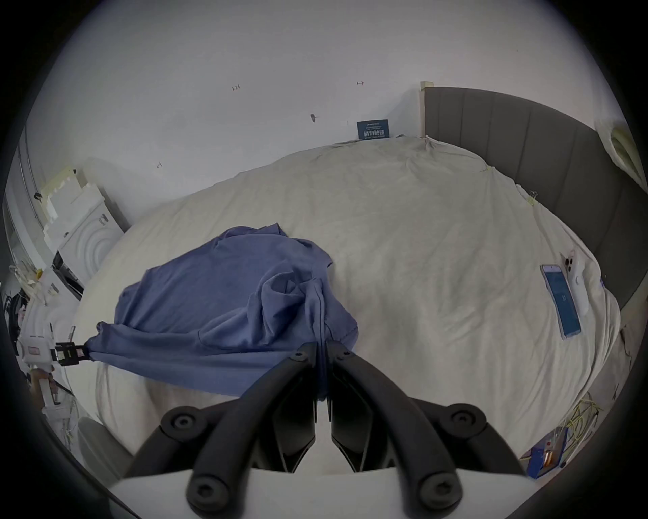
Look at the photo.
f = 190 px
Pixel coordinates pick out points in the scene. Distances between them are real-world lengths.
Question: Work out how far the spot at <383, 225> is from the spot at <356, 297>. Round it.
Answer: 16 centimeters.

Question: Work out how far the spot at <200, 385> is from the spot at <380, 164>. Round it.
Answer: 71 centimeters.

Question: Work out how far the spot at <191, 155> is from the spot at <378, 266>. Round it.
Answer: 118 centimeters.

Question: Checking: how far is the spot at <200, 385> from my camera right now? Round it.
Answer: 19 centimeters.

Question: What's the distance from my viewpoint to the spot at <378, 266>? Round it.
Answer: 30 centimeters.

